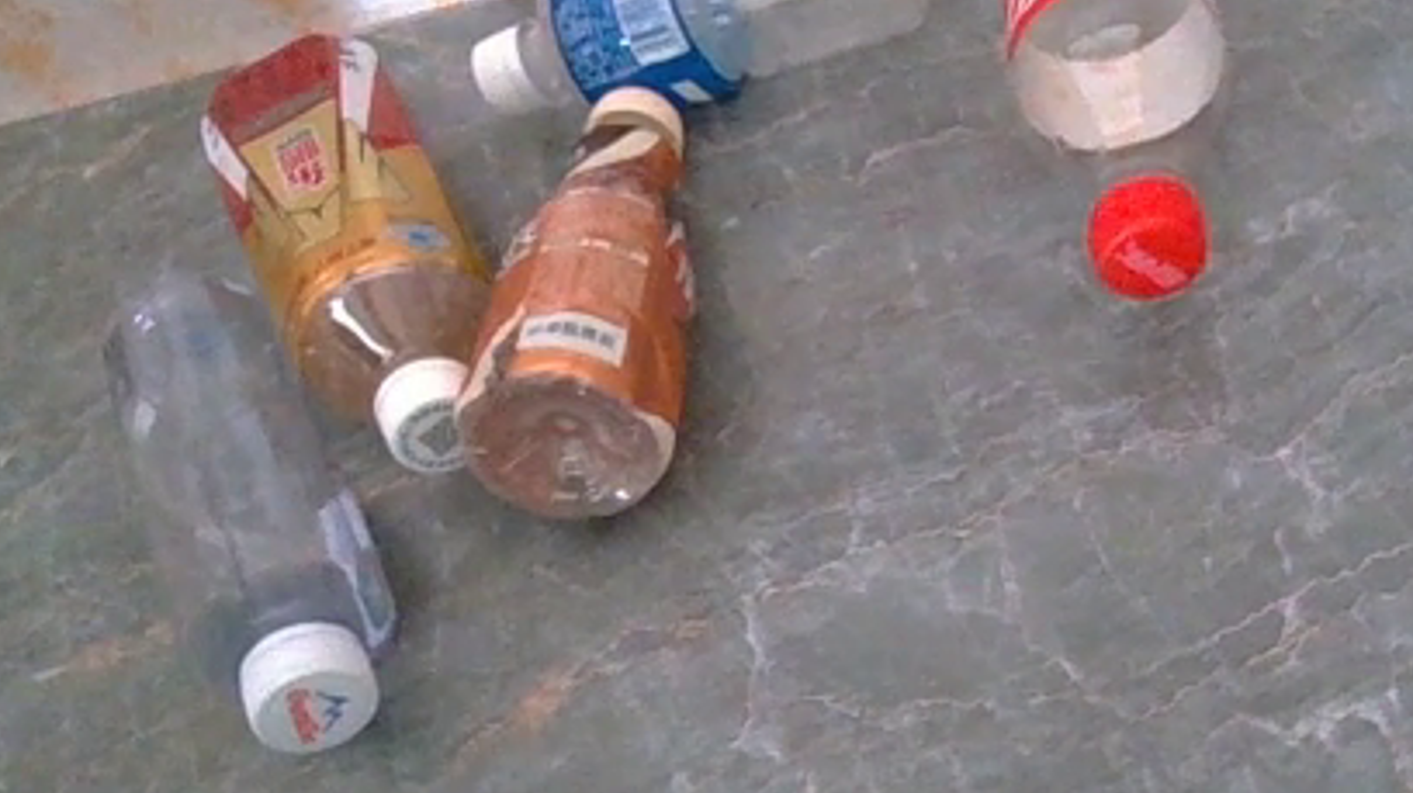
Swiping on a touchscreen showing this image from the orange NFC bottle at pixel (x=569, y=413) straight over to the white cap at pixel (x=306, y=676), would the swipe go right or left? Left
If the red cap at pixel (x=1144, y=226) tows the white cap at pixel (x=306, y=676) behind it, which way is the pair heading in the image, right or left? Right
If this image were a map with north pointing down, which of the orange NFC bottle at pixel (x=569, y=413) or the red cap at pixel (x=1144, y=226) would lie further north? The orange NFC bottle
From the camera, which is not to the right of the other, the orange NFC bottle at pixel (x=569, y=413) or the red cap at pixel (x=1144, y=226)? The orange NFC bottle
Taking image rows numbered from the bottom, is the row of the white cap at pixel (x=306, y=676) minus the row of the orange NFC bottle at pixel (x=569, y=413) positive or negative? Negative
